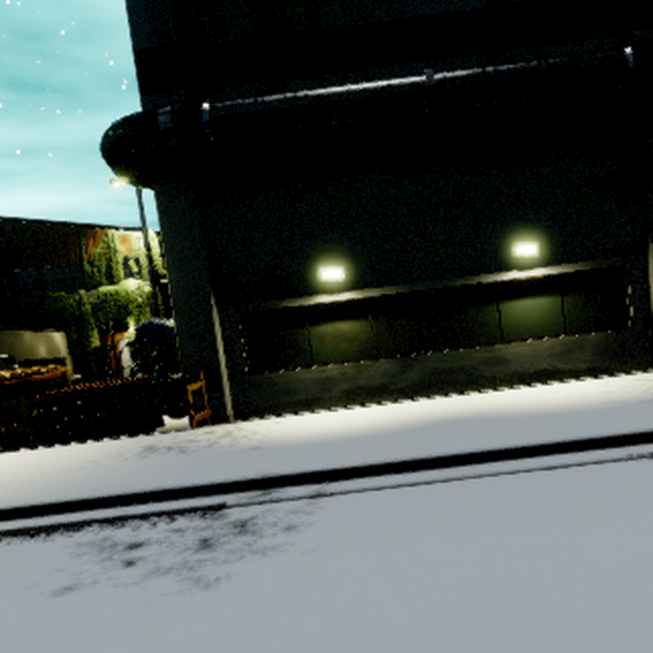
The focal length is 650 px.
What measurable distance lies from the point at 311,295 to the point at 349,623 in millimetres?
10877

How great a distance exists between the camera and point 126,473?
10.6 meters

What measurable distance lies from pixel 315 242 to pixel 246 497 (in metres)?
7.81

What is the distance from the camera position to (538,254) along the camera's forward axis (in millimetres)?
14589

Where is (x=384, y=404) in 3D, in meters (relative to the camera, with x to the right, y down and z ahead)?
(1.39, 1.85, 14.91)

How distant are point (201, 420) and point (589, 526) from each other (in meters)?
10.9

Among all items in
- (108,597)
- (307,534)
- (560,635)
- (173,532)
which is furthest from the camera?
(173,532)

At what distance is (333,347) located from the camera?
1536 centimetres

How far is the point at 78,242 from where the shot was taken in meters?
34.2

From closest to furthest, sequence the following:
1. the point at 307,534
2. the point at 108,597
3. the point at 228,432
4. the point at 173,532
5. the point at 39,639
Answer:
the point at 39,639, the point at 108,597, the point at 307,534, the point at 173,532, the point at 228,432

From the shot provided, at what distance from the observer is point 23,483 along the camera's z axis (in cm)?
1097

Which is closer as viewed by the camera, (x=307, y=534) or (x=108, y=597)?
(x=108, y=597)

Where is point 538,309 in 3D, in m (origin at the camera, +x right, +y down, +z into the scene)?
(4.99, -0.37, 14.75)

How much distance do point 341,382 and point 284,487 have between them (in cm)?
646

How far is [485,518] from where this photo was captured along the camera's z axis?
6612mm

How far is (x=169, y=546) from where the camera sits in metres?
7.37

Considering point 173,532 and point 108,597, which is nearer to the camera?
point 108,597

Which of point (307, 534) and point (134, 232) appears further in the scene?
point (134, 232)

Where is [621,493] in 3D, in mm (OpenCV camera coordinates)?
(3242, 1847, 6707)

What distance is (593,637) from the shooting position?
3996 millimetres

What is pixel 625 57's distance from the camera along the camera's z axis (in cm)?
1307

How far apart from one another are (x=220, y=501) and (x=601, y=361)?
387 inches

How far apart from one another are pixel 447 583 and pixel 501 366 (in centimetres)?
1011
